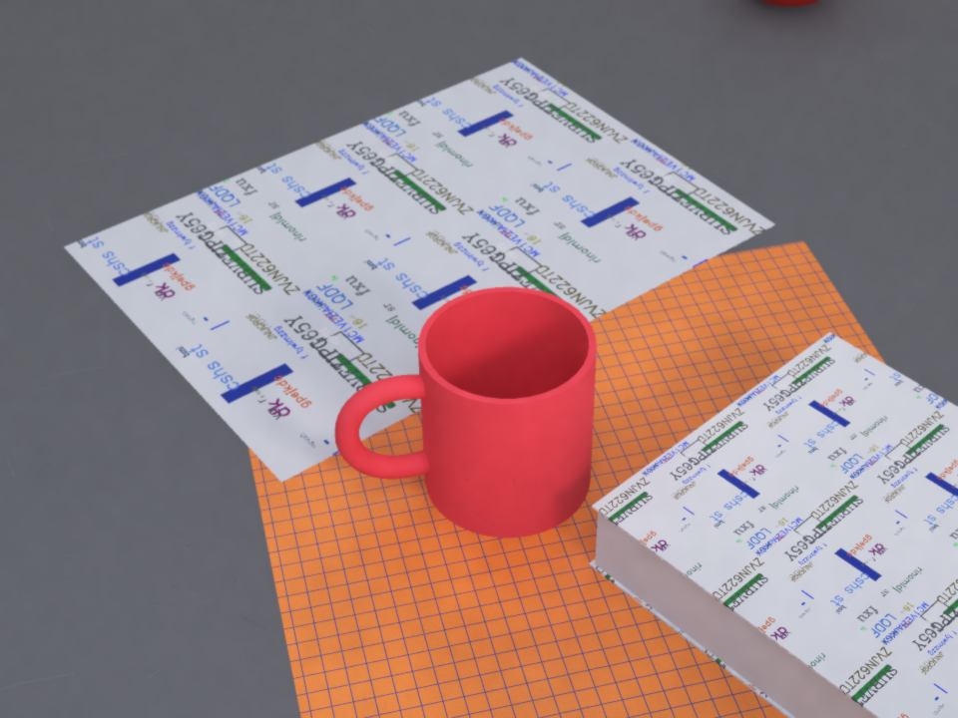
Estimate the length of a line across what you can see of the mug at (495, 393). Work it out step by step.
Physical span ≈ 10.0 cm
Endpoints: (434, 505), (550, 294)
Span in the image = √((550 − 434)² + (505 − 294)²) = 241 px
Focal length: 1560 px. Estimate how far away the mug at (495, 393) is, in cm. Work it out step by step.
Depth = focal length × physical span / span in the image = 1560 × 10.0 / 241 = 64.7 cm
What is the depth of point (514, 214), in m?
0.811
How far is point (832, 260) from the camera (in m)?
0.780
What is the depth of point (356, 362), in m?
0.727
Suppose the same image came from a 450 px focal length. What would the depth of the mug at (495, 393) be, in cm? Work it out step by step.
Depth = focal length × physical span / span in the image = 450 × 10.0 / 241 = 18.7 cm
